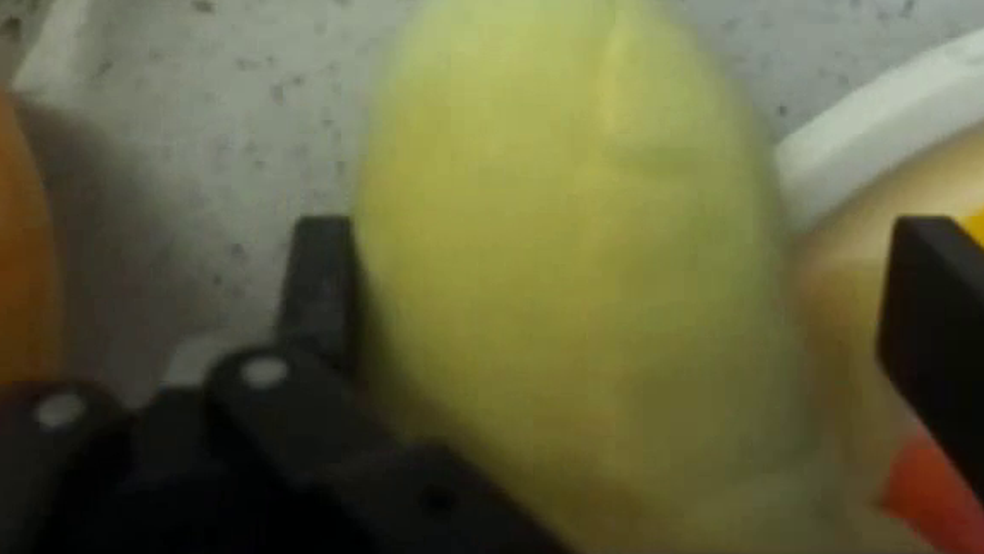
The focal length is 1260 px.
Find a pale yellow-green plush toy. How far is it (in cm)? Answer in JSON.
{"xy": [585, 345], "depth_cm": 14.4}
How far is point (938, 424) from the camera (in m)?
0.15
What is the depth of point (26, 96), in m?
0.18
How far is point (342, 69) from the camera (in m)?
0.18
